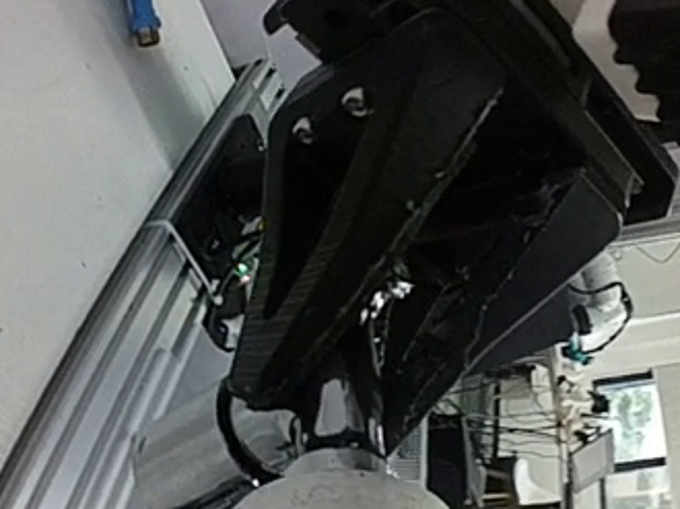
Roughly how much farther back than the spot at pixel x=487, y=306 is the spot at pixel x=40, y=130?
Just about 323mm.

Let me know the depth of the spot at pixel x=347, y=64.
It's 151mm away.

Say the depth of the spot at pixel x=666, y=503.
It's 4892mm away.

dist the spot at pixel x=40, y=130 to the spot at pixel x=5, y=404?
It comes to 192mm.

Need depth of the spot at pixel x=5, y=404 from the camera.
The camera is 395mm from the spot at pixel x=5, y=404.

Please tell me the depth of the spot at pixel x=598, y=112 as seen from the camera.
It's about 154mm away.

